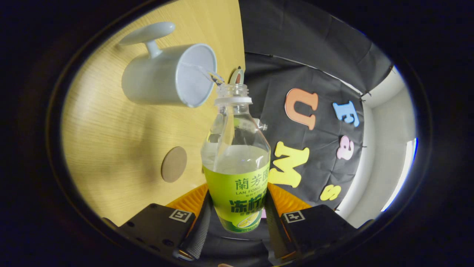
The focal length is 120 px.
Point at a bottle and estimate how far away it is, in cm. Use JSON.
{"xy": [237, 163], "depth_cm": 8.6}
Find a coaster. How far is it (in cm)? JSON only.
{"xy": [174, 164], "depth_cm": 30.5}
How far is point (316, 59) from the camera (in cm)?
60.7
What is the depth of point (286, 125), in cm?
74.6
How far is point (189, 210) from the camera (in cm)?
7.5
